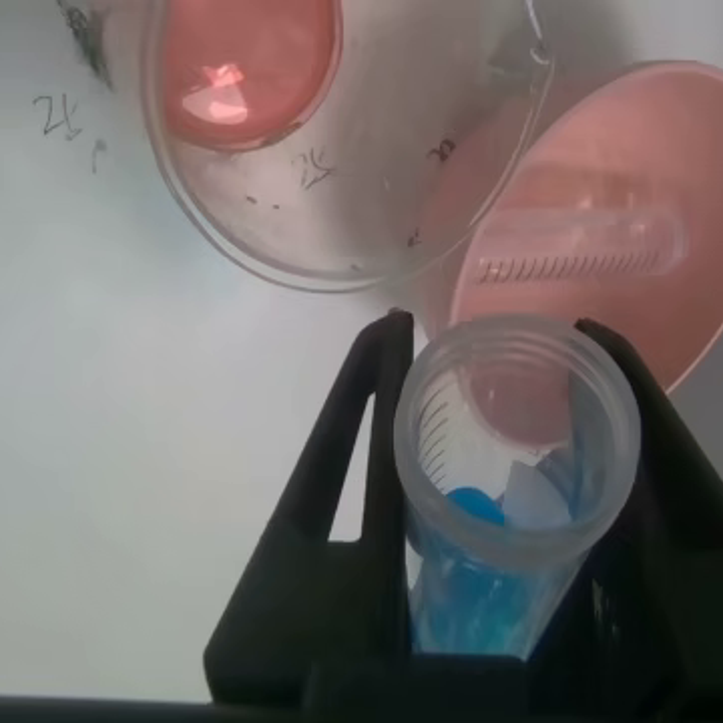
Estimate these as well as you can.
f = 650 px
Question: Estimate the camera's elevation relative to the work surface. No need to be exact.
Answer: It's 9 inches up.

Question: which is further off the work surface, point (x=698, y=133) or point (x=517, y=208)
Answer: Point (x=698, y=133) is higher.

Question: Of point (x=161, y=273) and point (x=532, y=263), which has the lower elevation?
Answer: It's point (x=161, y=273).

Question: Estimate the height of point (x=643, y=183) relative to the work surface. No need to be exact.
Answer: It's 1 inch up.

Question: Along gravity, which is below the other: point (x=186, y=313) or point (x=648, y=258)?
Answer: It's point (x=186, y=313).

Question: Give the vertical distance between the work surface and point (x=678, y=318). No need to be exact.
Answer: It's 2 inches up.

